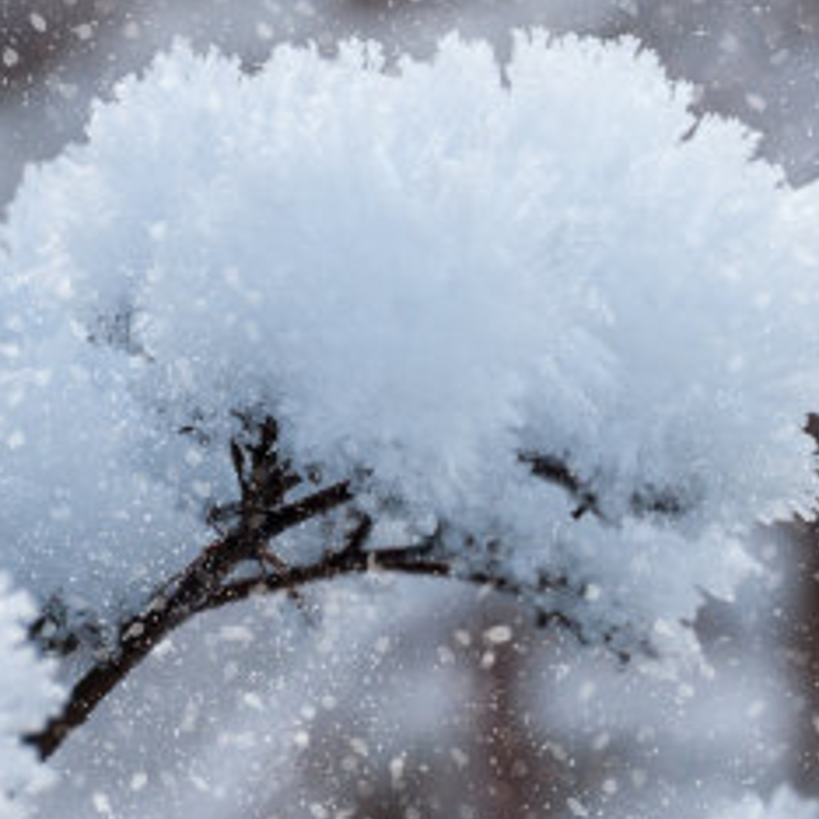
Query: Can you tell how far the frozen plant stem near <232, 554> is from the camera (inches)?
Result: It's roughly 9.4 in from the lens.
